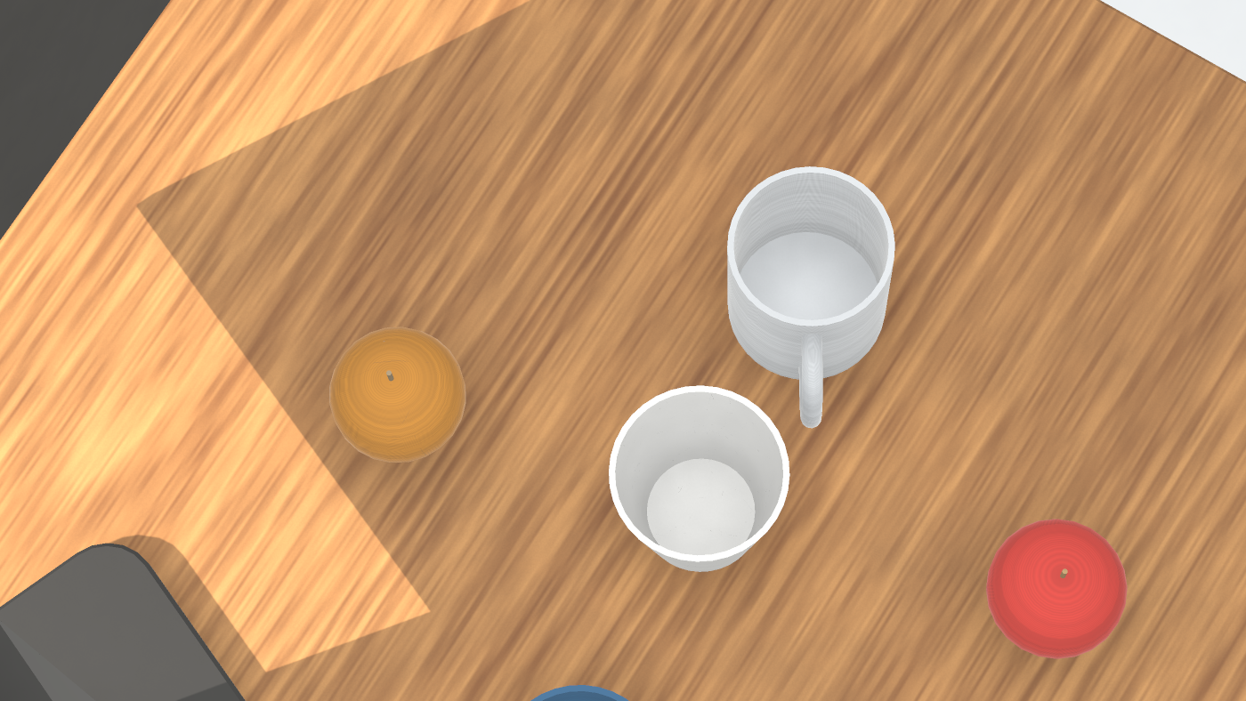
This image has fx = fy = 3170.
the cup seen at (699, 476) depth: 156cm.
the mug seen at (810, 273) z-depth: 159cm.
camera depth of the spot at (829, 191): 153cm.
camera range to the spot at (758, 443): 151cm.
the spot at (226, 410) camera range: 158cm.
